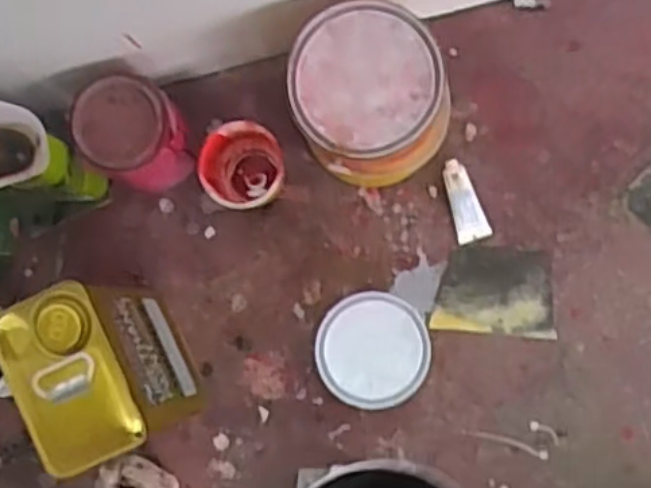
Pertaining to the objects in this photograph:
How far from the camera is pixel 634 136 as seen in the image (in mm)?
1019

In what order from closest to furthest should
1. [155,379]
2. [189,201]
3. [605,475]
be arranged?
[155,379]
[605,475]
[189,201]

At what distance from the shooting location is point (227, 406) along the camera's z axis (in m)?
1.033

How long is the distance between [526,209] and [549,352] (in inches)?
6.74

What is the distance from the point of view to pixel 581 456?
3.185 feet

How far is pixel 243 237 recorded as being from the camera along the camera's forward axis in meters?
1.056

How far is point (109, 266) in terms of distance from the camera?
42.24 inches

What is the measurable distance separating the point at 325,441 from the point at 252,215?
0.958 feet

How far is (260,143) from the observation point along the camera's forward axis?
103.1 centimetres

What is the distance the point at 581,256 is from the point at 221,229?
1.432ft

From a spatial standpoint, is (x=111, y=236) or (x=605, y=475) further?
(x=111, y=236)

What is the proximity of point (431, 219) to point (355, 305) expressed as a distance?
162 mm

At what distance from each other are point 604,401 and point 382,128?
16.40 inches

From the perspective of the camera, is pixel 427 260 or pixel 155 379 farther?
pixel 427 260

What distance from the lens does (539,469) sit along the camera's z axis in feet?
3.204

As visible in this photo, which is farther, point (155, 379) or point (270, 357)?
point (270, 357)

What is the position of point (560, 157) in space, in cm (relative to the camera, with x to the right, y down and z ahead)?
(28.0, -10.2, 102.4)

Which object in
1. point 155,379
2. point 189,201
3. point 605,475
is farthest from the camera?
point 189,201

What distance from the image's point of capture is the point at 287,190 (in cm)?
104.7

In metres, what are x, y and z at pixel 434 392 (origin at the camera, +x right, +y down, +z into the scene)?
(0.131, 0.179, 1.006)

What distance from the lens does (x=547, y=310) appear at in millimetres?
999

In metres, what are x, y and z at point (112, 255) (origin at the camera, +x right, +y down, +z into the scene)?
(-0.269, 0.016, 1.077)

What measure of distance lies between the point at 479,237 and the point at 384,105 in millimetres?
222
